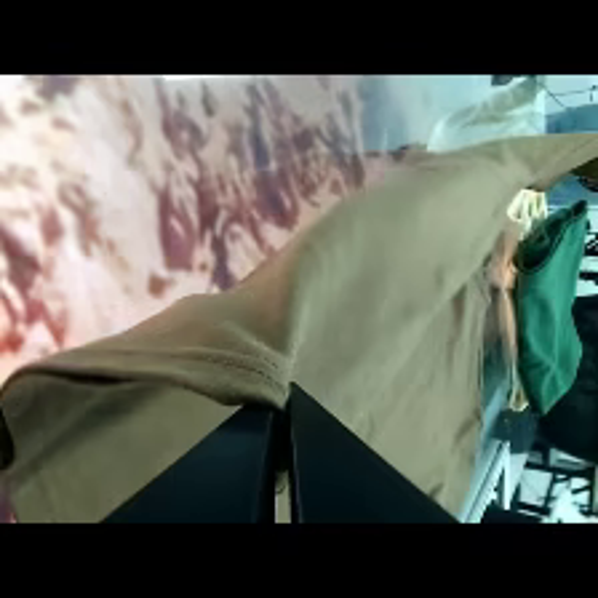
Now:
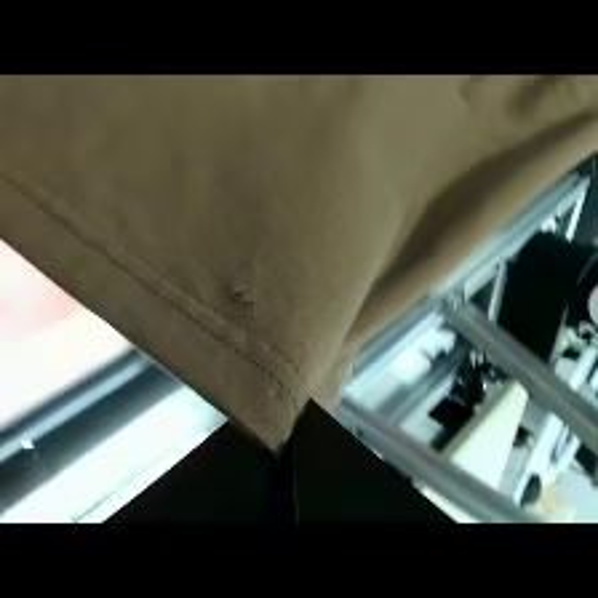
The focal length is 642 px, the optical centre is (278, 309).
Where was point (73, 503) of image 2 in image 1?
out of view
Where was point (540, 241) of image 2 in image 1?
[490, 516]
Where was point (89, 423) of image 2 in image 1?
out of view
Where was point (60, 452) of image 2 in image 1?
out of view
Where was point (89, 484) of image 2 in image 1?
out of view
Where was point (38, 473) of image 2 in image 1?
out of view
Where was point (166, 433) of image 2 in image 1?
out of view
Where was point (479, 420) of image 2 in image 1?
out of view
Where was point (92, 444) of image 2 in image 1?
out of view
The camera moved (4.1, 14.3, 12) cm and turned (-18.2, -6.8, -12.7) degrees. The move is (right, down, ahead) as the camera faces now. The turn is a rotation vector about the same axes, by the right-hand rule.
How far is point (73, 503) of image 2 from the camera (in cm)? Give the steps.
In image 1: out of view, so can't triangulate
Estimated depth ≈ 35.6 cm
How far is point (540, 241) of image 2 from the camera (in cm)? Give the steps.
In image 1: (490, 516)
Lens distortion: small
Without the rotation = (490, 516) rotated by (18.2, 6.8, 12.7) degrees = (534, 359)
Parallax in y = 359 − 241 = 118 px
Pixels from centre = 359 − 309 = 50 px
Depth = (focal length × move down − pixels from centre × move ahead) / parallax = (642 × 14.3 − 50 × 12) / 118 = (9180.6 − 600) / 118 = 8580.6 / 118 = 72.7 cm
